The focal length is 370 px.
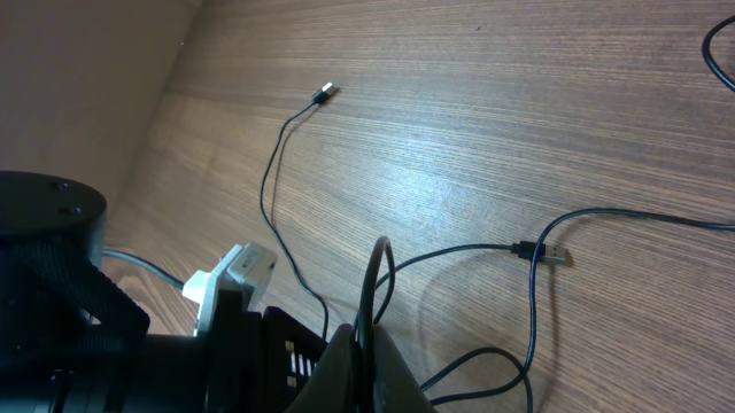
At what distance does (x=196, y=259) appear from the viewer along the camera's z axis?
50.4cm

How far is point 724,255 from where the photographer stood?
0.210 metres

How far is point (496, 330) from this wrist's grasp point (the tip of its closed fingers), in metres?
0.206

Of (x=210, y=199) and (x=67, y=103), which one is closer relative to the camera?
(x=210, y=199)

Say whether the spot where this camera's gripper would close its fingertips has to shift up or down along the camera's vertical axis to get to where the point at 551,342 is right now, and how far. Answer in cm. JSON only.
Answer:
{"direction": "down", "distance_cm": 5.7}

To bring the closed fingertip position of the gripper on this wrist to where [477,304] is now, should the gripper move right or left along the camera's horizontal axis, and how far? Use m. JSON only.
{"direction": "right", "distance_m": 0.086}

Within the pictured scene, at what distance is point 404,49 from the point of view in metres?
0.382

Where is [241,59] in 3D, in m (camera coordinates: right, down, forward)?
(-0.185, -0.222, 0.562)

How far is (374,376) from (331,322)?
299 millimetres

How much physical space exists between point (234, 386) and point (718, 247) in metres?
0.272

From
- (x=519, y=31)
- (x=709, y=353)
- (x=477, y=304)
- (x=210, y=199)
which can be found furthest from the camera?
(x=210, y=199)

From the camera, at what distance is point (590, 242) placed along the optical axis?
0.248 metres

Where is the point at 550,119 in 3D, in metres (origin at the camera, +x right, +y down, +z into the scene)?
(0.142, -0.065, 0.282)

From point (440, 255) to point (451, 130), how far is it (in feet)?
0.363

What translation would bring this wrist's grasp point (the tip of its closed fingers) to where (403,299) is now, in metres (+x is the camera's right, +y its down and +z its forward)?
(0.034, 0.045, 0.222)

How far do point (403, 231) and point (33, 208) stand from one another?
25.1 cm

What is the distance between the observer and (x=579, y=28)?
286 millimetres

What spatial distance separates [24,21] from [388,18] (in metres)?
0.543

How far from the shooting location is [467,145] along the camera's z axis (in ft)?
1.038

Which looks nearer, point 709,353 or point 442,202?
point 709,353

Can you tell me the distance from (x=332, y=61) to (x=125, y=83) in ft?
1.441

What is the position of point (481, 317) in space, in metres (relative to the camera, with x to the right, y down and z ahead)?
(0.088, 0.083, 0.277)

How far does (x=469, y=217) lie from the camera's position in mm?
301

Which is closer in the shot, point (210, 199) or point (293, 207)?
point (293, 207)

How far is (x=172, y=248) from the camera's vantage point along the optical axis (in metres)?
0.545

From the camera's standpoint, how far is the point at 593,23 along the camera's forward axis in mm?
280

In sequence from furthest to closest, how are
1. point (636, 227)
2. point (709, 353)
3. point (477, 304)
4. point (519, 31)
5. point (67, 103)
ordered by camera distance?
point (67, 103) > point (519, 31) > point (477, 304) > point (636, 227) > point (709, 353)
